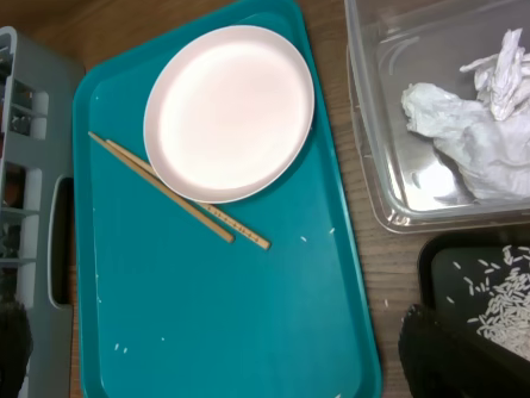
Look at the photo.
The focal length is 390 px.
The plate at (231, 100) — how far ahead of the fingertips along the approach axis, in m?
0.333 m
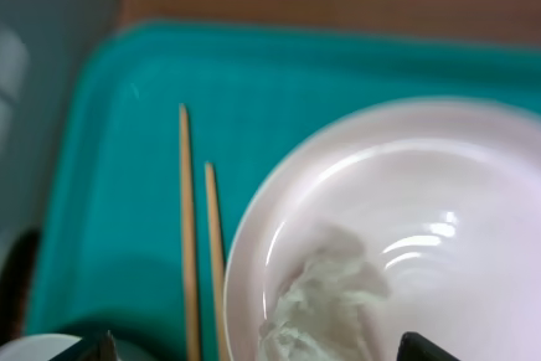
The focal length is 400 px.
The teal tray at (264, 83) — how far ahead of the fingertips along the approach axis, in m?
0.162 m
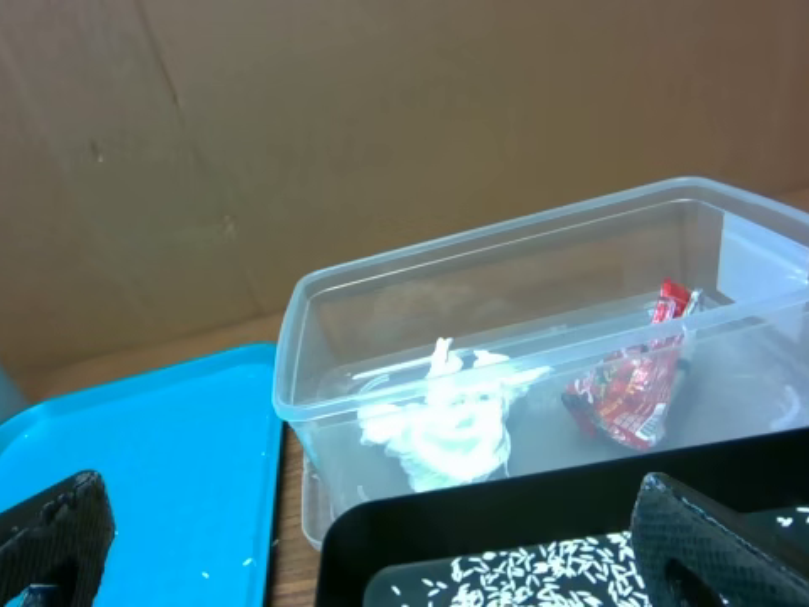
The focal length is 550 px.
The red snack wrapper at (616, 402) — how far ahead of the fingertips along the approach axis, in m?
0.170 m
